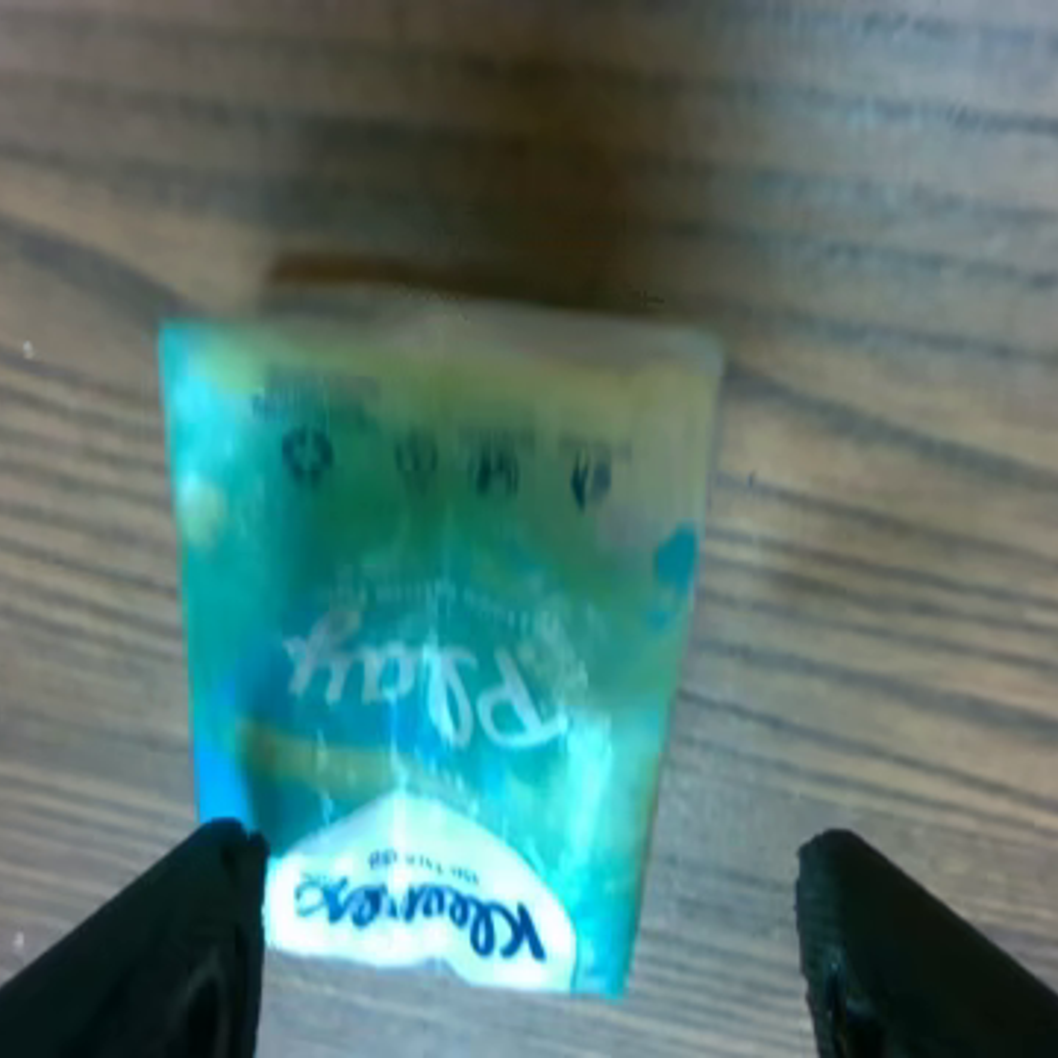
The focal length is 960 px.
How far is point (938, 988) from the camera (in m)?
0.065
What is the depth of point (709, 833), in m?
0.131
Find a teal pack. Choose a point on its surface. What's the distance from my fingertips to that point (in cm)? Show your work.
Where the fingertips would meet: at (554, 874), depth ≈ 9.5 cm
Teal pack: at (442, 451), depth ≈ 8.3 cm
Ahead = object depth - fingertip depth = 8.3 - 9.5 = -1.2 cm
Right of the fingertips ≈ -1.0 cm
Down from the fingertips ≈ -4.1 cm
Total distance = √(ahead² + right² + down²) = √((-1.2)² + (-1.0)² + (-4.1)²) = 4.4 cm
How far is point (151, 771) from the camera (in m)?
0.135
